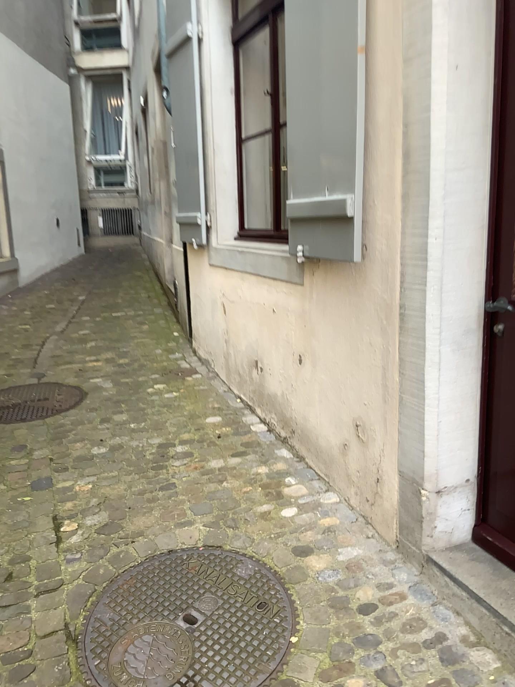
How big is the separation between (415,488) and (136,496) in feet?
4.08

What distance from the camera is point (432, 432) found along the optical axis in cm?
194

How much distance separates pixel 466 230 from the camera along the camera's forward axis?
1825 millimetres

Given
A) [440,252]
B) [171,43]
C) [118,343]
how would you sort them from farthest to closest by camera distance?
1. [118,343]
2. [171,43]
3. [440,252]

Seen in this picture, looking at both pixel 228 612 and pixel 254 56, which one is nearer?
pixel 228 612

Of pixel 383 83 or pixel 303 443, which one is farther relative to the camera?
pixel 303 443

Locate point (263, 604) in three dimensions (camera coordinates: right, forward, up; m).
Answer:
(0.02, 1.95, -0.91)

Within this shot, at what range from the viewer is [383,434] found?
7.11 ft

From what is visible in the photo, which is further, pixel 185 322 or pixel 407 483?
pixel 185 322

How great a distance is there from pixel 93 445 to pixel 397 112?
87.1 inches

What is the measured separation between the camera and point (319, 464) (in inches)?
108

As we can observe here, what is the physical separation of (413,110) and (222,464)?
1.83 metres

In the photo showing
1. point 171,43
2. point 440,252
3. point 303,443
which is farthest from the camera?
point 171,43

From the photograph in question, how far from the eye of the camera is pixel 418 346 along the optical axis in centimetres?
189

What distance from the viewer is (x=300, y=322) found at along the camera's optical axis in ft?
8.89

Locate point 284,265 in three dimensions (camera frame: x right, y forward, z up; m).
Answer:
(0.14, 2.77, 0.34)

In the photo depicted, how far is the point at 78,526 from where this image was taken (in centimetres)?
238

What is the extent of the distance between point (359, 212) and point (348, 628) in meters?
1.40

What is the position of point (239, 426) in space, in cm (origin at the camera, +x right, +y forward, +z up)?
(-10, 324, -51)

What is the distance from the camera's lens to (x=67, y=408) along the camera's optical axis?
140 inches

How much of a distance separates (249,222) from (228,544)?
2490 millimetres

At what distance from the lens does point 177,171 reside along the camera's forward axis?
159 inches

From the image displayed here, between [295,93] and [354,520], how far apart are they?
176cm
